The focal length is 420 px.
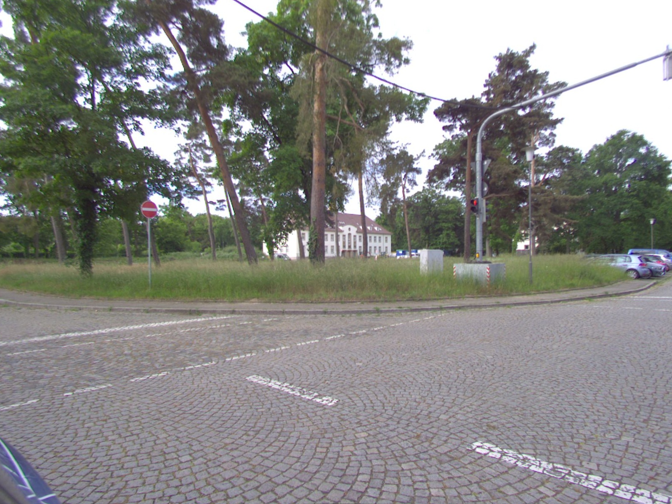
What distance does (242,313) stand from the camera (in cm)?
1180

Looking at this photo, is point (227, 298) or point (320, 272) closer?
point (227, 298)

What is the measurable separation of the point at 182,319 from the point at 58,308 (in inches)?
218

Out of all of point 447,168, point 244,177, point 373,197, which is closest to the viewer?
point 373,197

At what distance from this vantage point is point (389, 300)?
522 inches

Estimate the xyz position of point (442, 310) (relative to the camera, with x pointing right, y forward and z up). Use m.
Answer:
(3.10, 12.16, -1.66)

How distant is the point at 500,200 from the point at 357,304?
78.9 ft

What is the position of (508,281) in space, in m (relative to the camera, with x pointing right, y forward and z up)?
(6.26, 15.03, -1.03)

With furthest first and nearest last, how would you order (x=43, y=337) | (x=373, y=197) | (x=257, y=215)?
(x=257, y=215), (x=373, y=197), (x=43, y=337)

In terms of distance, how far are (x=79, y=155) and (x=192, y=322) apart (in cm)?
1122

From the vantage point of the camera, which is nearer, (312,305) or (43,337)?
(43,337)

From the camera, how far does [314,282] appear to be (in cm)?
1395

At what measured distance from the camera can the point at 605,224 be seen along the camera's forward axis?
76.9m

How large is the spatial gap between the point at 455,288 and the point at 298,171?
10.7 metres

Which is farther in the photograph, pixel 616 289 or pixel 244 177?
pixel 244 177

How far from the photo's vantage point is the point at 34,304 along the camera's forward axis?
14.4 metres

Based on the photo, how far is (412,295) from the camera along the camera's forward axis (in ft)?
44.4

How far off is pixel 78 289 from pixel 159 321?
800cm

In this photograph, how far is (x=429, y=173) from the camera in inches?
1255

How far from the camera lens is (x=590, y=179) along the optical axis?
7840 cm

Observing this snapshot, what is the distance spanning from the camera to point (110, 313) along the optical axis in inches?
500

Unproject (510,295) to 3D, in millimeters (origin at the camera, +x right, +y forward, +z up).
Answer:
(6102, 14519, -1458)

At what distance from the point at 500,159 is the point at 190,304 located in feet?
73.2
